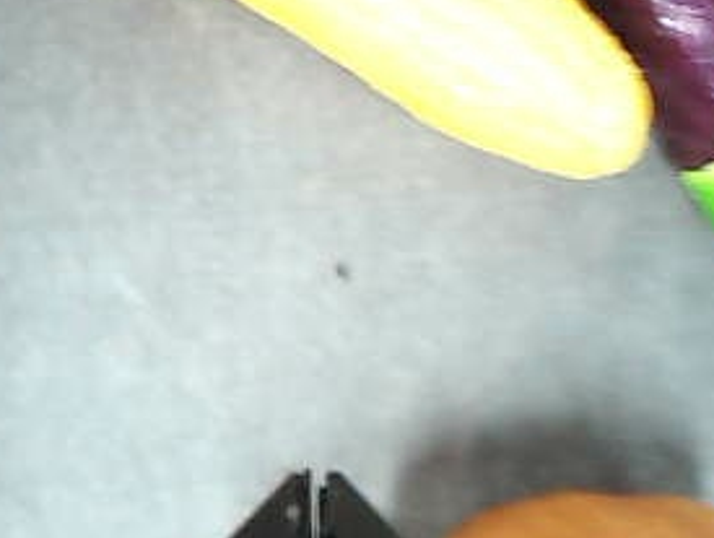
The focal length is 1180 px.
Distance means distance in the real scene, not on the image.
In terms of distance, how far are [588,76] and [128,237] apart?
10.4cm

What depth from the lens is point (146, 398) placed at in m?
0.26

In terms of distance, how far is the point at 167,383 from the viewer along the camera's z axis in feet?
0.84

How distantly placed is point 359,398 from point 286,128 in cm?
6.5

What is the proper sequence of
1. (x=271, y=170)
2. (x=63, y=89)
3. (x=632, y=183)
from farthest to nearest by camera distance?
(x=632, y=183)
(x=271, y=170)
(x=63, y=89)

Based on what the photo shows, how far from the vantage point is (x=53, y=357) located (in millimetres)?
246

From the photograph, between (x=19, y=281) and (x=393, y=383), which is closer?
(x=19, y=281)

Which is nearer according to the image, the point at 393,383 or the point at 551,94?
the point at 551,94

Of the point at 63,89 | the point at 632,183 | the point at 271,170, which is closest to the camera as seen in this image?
the point at 63,89

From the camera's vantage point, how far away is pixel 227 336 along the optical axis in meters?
0.26

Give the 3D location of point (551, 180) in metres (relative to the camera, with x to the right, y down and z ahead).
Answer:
(0.048, -0.022, 0.293)

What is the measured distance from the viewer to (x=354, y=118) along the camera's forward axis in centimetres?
26.9

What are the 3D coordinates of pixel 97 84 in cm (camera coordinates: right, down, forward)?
(-5.4, -3.8, 24.4)

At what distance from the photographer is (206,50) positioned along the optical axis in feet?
0.83

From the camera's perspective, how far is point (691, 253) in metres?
0.31

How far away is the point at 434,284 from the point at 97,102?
0.297 feet

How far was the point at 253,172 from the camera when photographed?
10.24 inches

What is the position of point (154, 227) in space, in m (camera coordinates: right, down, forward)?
(-0.044, -0.009, 0.252)

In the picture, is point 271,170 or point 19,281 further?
point 271,170

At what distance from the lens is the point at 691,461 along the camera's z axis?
31.9cm

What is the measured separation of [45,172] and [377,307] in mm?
83

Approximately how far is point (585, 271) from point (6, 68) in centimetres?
14.9

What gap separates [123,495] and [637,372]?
0.448 feet
